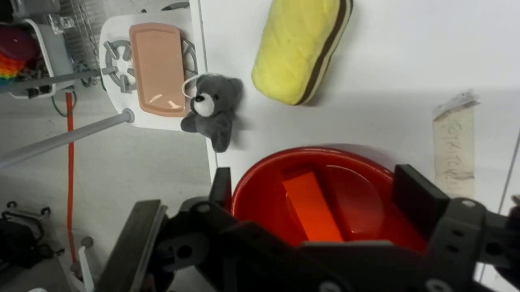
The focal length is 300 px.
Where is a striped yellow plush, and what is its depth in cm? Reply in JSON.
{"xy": [306, 23], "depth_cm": 18.3}
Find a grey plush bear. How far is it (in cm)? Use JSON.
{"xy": [208, 121], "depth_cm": 25.5}
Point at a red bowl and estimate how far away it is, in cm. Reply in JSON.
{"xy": [369, 219], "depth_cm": 26.0}
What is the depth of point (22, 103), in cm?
170.5
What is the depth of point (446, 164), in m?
0.22
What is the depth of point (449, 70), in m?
0.20
